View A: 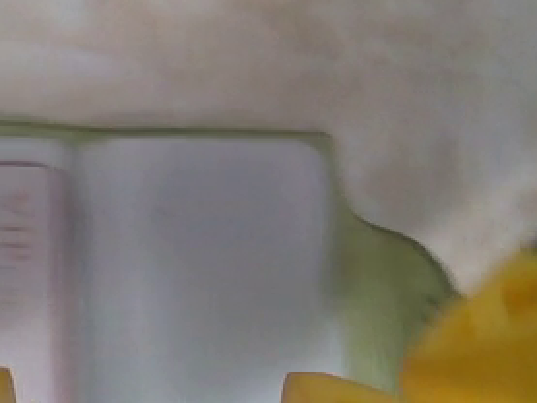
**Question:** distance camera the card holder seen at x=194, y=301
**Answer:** approx. 0.192 metres

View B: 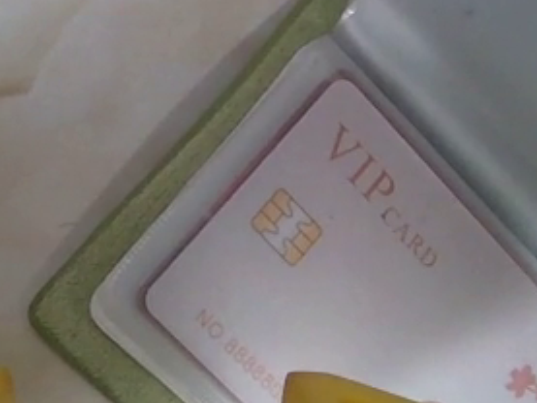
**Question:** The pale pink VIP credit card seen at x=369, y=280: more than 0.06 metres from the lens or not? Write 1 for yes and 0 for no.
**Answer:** 1

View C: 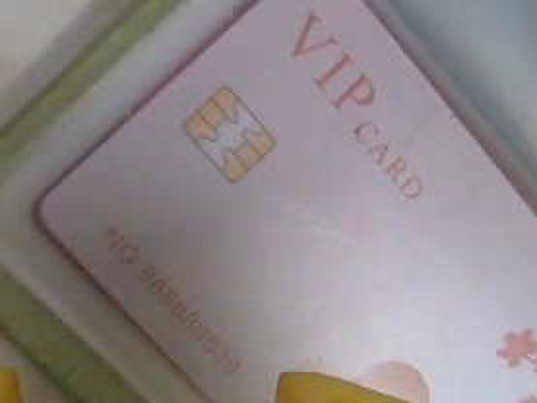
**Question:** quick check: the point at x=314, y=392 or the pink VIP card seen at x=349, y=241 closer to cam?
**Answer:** the point at x=314, y=392

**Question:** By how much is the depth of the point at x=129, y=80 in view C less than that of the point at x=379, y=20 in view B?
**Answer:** 0.037 metres

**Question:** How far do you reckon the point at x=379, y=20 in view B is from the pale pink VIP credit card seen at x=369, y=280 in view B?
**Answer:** approx. 0.048 metres

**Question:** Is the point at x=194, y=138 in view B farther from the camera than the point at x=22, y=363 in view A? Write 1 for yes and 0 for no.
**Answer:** 0

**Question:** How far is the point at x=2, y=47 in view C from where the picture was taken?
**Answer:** approx. 0.104 metres

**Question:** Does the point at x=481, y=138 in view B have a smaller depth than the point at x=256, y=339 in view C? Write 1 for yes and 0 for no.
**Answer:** 0

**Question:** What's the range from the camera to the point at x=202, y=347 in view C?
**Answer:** approx. 0.113 metres

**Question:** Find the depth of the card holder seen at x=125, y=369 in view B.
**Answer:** approx. 0.132 metres

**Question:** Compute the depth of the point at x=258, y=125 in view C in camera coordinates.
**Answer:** approx. 0.108 metres

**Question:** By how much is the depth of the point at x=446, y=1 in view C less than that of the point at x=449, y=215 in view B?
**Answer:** 0.029 metres

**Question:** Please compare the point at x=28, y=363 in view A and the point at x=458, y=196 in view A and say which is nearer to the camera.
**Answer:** the point at x=28, y=363 in view A

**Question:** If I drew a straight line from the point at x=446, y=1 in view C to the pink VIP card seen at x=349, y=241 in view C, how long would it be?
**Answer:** approx. 0.040 metres

